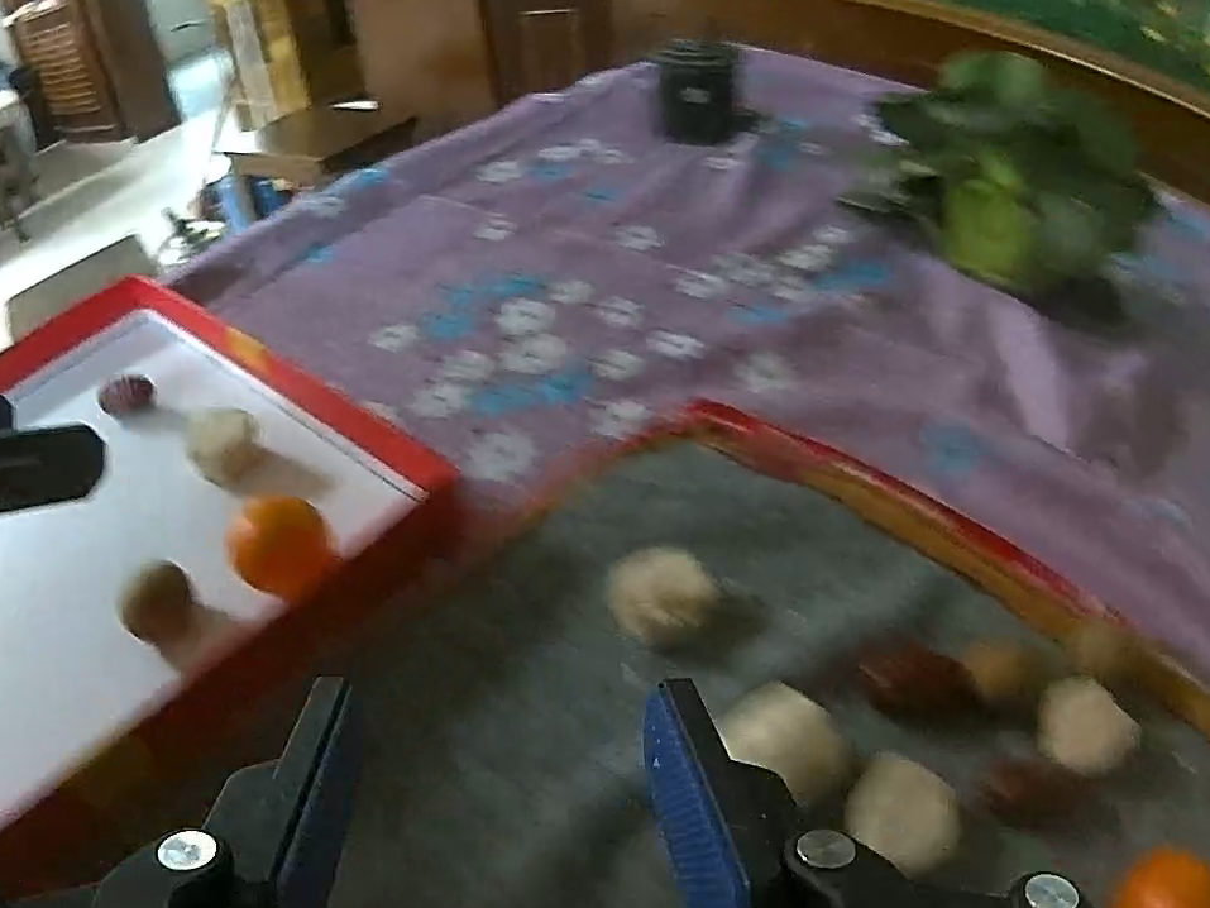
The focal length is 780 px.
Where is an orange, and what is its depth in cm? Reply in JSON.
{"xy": [277, 544], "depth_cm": 22.8}
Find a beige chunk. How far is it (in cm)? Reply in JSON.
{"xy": [775, 732], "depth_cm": 17.1}
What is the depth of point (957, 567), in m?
0.212
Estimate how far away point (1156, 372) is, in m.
0.258
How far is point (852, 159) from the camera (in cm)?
43.2
